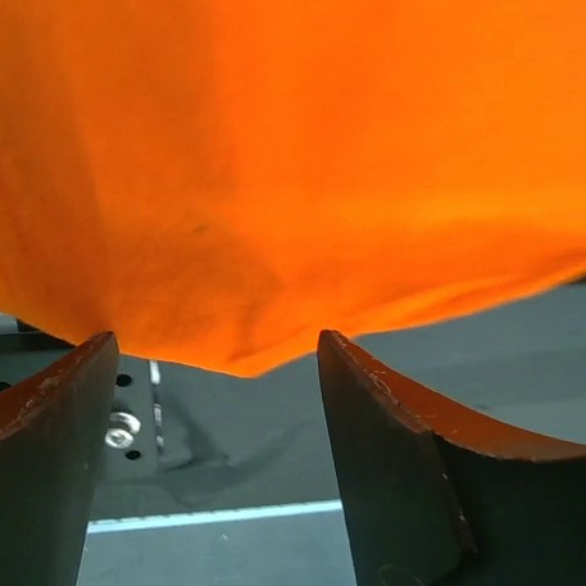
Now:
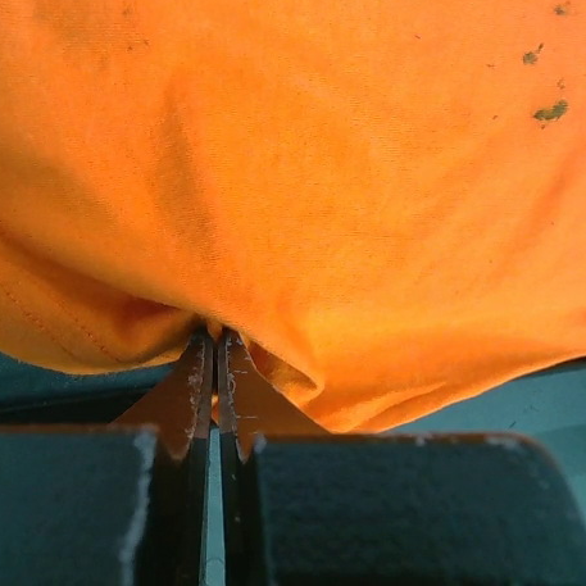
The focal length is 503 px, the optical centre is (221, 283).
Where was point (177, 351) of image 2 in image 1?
on the gripper
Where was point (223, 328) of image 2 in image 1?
moved
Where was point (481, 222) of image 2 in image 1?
[555, 94]
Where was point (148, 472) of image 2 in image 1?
on the gripper
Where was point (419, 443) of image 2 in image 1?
on the gripper
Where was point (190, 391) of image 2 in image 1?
on the gripper
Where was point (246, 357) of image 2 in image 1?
on the gripper
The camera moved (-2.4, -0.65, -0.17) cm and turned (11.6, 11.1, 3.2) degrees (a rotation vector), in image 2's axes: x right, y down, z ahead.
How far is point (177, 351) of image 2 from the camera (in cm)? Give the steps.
In image 1: it moves with the camera, so can't triangulate
Estimated depth ≈ 14.4 cm
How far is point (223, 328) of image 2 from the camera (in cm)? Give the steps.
In image 1: it moved, so can't triangulate
Estimated depth ≈ 14.1 cm
